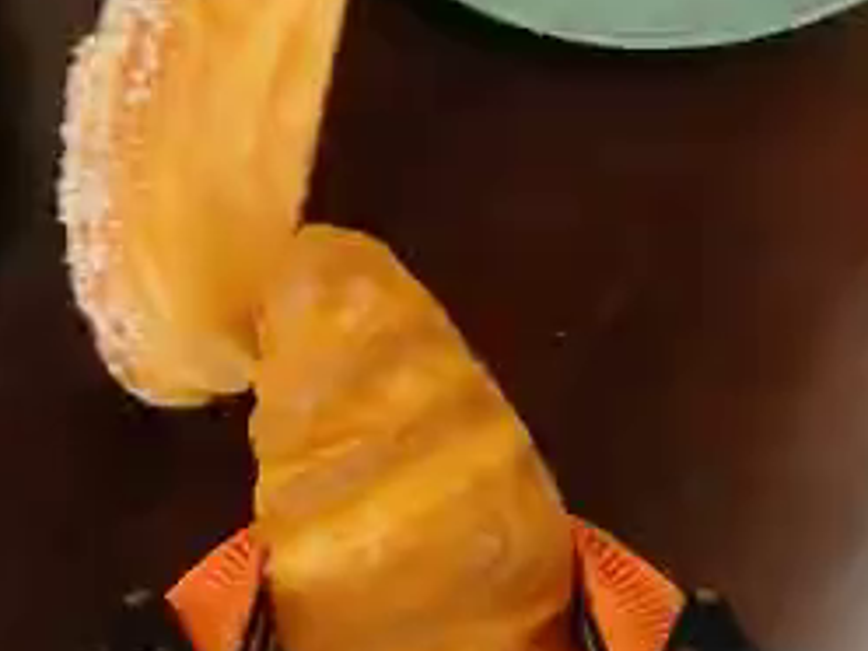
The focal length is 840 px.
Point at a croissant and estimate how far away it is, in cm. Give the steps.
Position in the image: (414, 537)
Edge pixels: (263, 545), (566, 514)
Apparent span = √((566 - 263)² + (545 - 514)²) = 305 px
Actual span ≈ 6.0 cm
Depth = focal length × actual span / apparent span = 840 × 6.0 / 305 = 16.5 cm
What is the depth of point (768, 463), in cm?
26.3
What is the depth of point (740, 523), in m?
0.266
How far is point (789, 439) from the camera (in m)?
0.261
